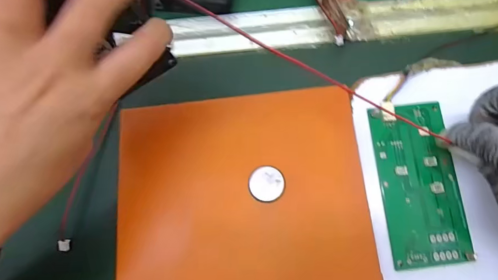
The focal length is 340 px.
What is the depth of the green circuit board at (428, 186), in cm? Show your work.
Edge pixels: (407, 105), (435, 266)
Real size: about 13.7 cm
Size in pixels = sqrt((435 - 407)^2 + (266 - 105)^2) = 163 px
Distance = focal length * real size / size in pixels = 340 * 13.7 / 163 = 28.6 cm
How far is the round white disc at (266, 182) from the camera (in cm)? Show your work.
Edge pixels: (266, 165), (266, 203)
Real size: about 3.2 cm
Size in pixels = 203 - 165 = 38 px
Distance = focal length * real size / size in pixels = 340 * 3.2 / 38 = 28.6 cm
